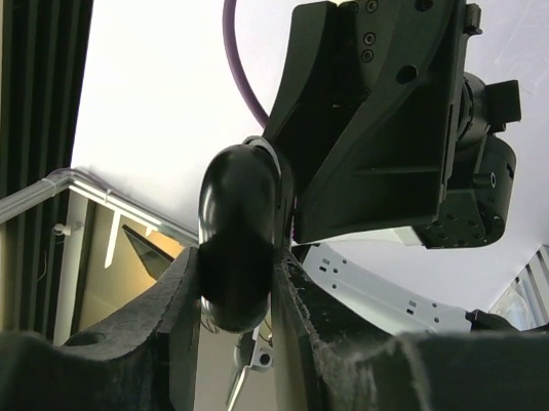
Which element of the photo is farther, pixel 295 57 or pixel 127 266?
pixel 127 266

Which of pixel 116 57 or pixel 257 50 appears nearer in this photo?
pixel 257 50

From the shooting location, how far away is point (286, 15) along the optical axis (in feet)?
2.34

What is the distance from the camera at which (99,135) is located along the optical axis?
36.94 inches

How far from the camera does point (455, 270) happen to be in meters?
0.83

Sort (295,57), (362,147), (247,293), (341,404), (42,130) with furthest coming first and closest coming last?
(42,130), (295,57), (362,147), (247,293), (341,404)

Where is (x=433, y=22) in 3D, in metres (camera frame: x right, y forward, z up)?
(0.063, 0.179, 0.073)

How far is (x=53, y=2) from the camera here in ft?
6.86

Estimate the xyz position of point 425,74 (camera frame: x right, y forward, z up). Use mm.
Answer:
(61, 184, 53)

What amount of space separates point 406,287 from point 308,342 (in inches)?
33.32

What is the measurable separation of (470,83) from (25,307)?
3.46 metres

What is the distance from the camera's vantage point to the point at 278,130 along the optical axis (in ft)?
0.63

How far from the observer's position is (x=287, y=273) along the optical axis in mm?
115

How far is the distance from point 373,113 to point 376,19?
0.06 metres

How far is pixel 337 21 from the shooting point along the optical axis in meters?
0.22

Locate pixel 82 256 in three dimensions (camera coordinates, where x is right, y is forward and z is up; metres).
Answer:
(-1.461, 3.267, -0.391)

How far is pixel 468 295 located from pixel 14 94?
224.6cm

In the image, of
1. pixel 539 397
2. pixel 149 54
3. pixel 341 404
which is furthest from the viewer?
pixel 149 54

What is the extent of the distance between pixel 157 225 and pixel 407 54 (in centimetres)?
86.1

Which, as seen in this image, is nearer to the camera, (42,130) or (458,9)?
(458,9)

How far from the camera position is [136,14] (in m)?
0.79

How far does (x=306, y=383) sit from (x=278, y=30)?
2.400 feet

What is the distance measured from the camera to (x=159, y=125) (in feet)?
2.90
